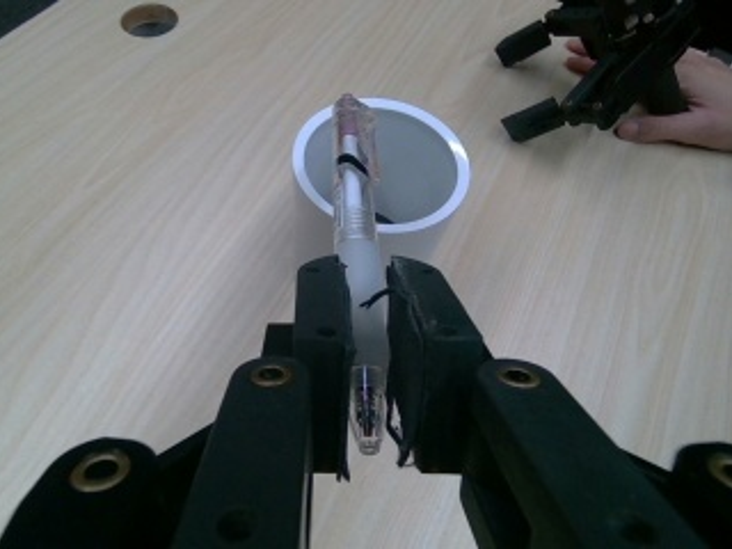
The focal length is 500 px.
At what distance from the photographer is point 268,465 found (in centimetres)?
5.6

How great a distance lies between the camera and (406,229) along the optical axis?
22.4 centimetres

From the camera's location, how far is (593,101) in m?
0.35

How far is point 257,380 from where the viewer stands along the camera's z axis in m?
0.07

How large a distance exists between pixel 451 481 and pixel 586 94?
0.894 ft

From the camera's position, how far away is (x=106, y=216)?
0.32 metres

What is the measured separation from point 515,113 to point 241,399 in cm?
36.9

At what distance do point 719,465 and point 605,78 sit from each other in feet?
1.15

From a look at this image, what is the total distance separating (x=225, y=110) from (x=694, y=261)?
1.175 ft

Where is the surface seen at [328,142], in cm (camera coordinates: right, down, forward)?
(-2.1, -7.2, 27.0)

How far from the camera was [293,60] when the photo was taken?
0.42 m

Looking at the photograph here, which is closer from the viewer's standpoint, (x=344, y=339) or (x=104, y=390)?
(x=344, y=339)

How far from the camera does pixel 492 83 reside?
43.8cm

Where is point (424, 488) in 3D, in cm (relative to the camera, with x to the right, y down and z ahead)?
(3.0, 11.1, 26.0)

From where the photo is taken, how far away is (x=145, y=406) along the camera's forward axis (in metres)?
0.26

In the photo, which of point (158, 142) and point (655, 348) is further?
point (158, 142)

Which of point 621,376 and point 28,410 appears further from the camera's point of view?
point 621,376
